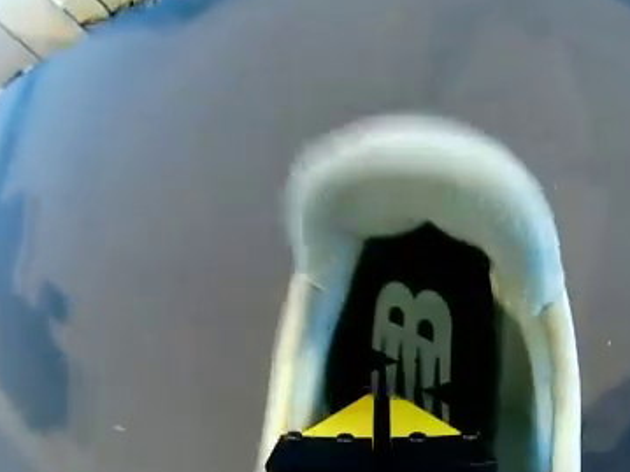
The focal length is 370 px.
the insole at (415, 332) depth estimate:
10 cm
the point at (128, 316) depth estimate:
21 cm
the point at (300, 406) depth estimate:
9 cm
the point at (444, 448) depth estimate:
7 cm
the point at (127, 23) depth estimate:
35 cm
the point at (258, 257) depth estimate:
19 cm
